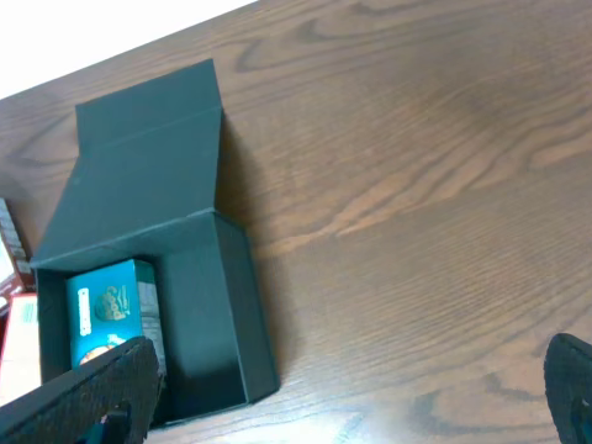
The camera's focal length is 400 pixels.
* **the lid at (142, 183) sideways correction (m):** 0.223 to the left
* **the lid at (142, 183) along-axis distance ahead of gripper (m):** 0.338
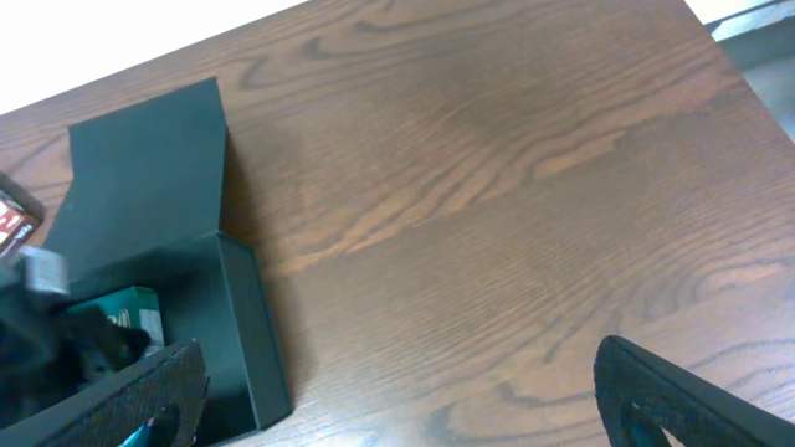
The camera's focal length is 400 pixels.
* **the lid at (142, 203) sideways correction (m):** 0.268 to the left
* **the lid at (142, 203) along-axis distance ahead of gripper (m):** 0.319
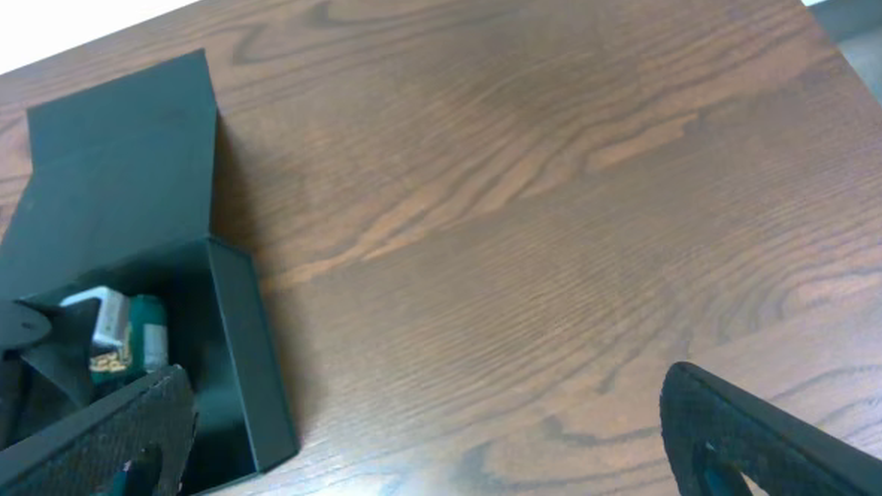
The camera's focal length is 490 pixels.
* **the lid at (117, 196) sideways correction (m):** 0.271 to the left
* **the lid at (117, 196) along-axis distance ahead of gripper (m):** 0.326
